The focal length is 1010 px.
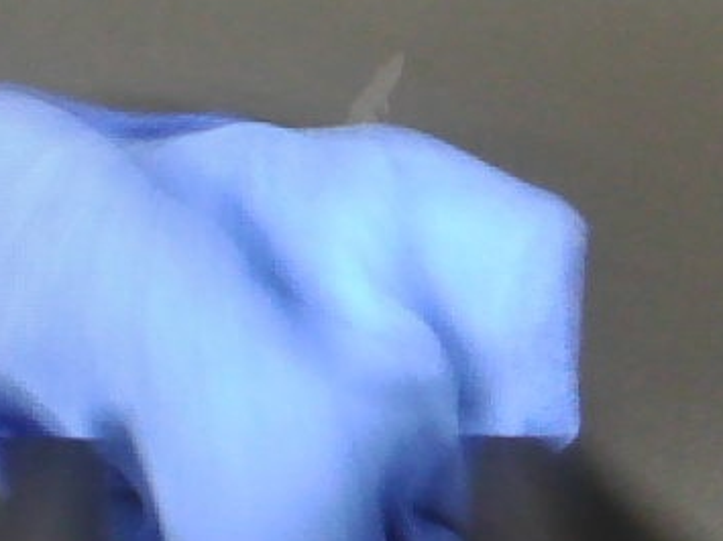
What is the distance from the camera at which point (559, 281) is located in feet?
0.583

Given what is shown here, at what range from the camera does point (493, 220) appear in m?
0.168

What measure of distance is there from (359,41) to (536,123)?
0.125 feet

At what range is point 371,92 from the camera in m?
0.196

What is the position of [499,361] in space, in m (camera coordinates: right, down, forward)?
(0.022, 0.015, 0.164)

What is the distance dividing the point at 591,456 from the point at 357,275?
58 mm

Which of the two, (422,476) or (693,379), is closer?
(422,476)

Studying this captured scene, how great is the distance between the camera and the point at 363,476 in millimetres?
132

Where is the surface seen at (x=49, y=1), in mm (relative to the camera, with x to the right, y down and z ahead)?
(-61, -53, 194)

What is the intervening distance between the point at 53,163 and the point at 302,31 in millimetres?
64

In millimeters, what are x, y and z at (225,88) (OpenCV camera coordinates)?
(-26, -35, 193)

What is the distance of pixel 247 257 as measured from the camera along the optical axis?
0.153 metres

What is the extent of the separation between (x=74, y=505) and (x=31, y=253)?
62mm

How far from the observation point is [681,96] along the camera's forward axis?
202mm

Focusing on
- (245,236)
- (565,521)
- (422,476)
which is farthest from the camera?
(245,236)

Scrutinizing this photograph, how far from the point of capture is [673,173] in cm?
19.8

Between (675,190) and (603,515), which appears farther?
(675,190)

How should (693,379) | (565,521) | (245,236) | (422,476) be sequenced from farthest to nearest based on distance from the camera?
(693,379), (245,236), (422,476), (565,521)

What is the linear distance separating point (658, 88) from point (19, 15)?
126mm

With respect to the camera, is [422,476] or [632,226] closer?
[422,476]

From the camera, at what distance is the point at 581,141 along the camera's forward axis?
0.198 meters

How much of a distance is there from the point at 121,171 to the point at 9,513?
0.239 feet

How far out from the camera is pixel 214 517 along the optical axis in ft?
0.393
